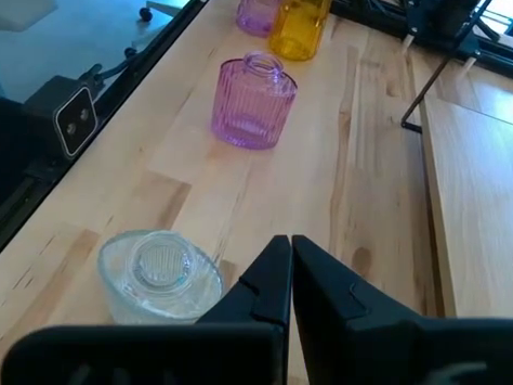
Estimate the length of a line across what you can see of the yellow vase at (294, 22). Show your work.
Actual size: about 5.8 cm
Edge pixels: (276, 17), (321, 30)
Size in pixels = sqrt((321 - 276)^2 + (30 - 17)^2) = 47 px
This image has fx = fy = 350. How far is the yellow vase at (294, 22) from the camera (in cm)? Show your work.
Distance = focal length * actual size / size in pixels = 350 * 5.8 / 47 = 43.2 cm
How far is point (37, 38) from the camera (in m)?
1.63
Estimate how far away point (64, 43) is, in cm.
164.5
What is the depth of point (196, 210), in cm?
28.7
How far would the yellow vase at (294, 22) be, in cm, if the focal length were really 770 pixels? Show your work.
Distance = focal length * actual size / size in pixels = 770 * 5.8 / 47 = 95.0 cm
